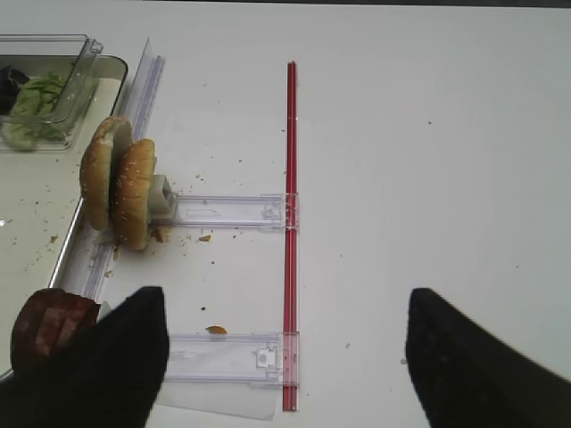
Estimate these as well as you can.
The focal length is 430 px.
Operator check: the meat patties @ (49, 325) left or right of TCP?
Left!
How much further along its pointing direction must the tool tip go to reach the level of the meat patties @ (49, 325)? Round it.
13cm more.
